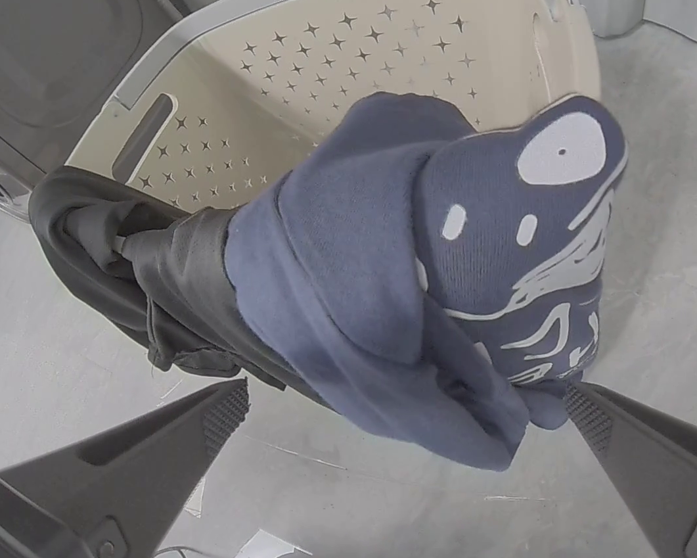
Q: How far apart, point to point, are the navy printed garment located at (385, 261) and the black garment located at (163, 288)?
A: 6.4 inches
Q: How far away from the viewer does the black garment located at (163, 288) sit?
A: 7.4 inches
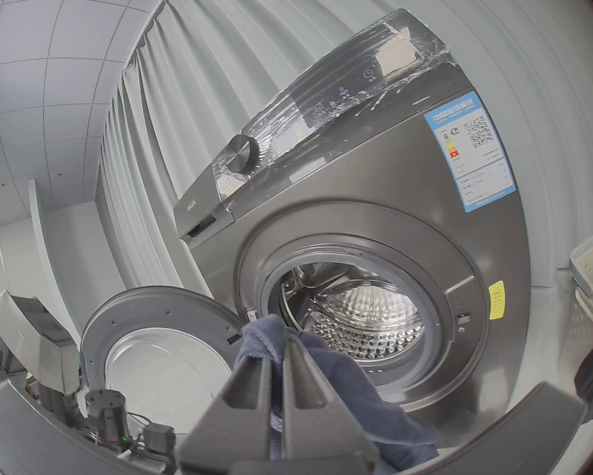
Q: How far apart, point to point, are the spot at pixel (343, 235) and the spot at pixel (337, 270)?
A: 14.7 inches
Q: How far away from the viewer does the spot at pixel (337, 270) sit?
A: 23.9 inches
